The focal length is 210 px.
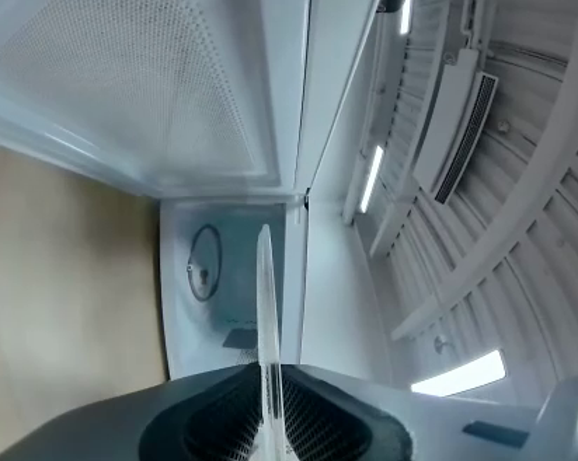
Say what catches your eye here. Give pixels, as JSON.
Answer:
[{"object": "plate", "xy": [265, 327]}]

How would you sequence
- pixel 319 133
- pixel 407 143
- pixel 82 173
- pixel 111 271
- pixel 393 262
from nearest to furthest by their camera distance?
1. pixel 319 133
2. pixel 82 173
3. pixel 111 271
4. pixel 407 143
5. pixel 393 262

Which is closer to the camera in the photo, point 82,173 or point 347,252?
point 82,173

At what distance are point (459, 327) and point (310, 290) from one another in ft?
7.183

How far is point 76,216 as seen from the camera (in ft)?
0.549

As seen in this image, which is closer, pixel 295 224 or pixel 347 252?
pixel 295 224

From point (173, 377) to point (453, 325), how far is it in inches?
113.94

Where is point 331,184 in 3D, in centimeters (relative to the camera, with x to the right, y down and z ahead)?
(92.8, -101.4, 462.2)

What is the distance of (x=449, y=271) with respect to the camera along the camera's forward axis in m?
2.259

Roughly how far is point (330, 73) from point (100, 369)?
1.169 feet

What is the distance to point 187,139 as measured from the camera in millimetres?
164

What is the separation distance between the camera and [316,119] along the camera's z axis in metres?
0.127

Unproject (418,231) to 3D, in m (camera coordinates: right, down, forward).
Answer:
(1.965, -0.023, 3.005)

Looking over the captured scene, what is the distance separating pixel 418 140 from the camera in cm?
256.7

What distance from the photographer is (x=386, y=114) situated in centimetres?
353.9

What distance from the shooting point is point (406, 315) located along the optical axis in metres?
3.025

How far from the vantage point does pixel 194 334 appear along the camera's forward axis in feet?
1.204

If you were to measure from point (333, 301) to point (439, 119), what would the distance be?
2.888m
